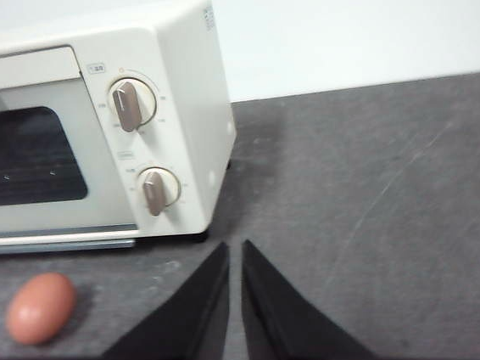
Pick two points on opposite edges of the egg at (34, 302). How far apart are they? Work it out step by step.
Physical span ≈ 4.6 cm
Edges: (20, 288), (61, 329)
Apparent span = √((61 - 20)² + (329 - 288)²) = 58 px
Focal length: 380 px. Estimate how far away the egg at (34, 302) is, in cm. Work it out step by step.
Distance from the camera = focal length × physical span / apparent span = 380 × 4.6 / 58 = 30.1 cm
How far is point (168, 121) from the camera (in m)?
0.289
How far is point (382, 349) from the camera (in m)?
0.243
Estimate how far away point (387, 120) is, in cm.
54.6
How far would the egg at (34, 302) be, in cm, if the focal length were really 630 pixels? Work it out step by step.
Distance from the camera = focal length × physical span / apparent span = 630 × 4.6 / 58 = 50.0 cm
